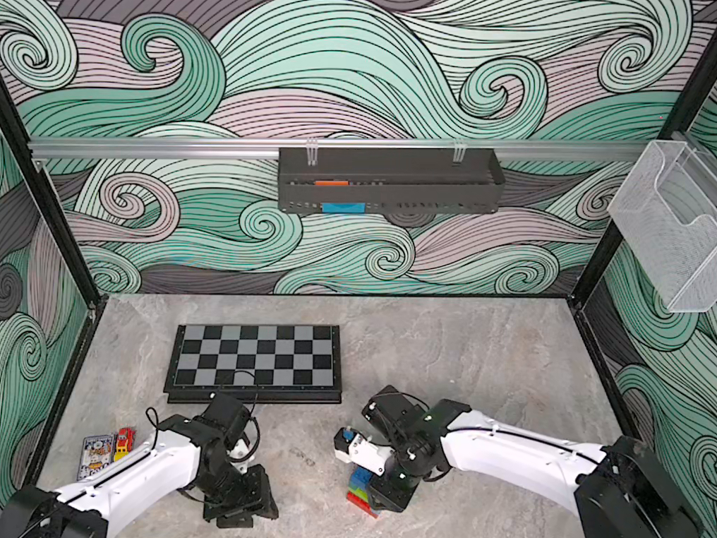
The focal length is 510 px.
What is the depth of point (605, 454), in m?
0.497
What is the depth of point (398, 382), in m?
1.093
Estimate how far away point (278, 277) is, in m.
1.242
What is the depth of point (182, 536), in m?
0.870
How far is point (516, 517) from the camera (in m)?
0.888
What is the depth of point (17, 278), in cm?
97.9
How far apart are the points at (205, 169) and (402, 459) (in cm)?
68.8
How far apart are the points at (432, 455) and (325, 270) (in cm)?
66.0
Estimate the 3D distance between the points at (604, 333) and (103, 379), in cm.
112.5
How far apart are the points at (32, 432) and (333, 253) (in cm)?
73.9
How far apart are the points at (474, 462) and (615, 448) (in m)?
0.153
